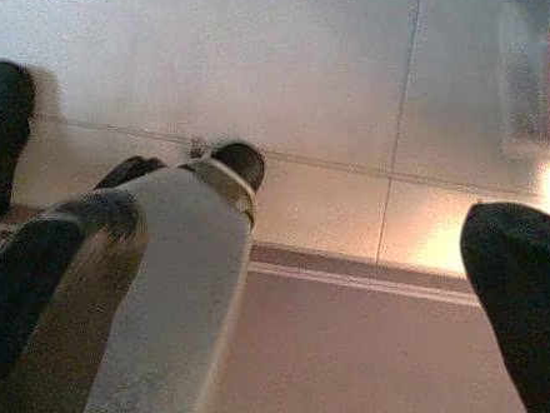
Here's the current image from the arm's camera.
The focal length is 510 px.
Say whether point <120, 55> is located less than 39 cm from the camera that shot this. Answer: nope
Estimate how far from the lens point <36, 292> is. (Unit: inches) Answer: about 2.5 in
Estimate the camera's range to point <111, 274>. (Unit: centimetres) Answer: about 8.7 cm
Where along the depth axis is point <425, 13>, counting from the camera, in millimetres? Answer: about 589 mm
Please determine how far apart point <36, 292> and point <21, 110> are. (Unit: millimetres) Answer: about 595 mm
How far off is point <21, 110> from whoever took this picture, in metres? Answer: about 0.582 m
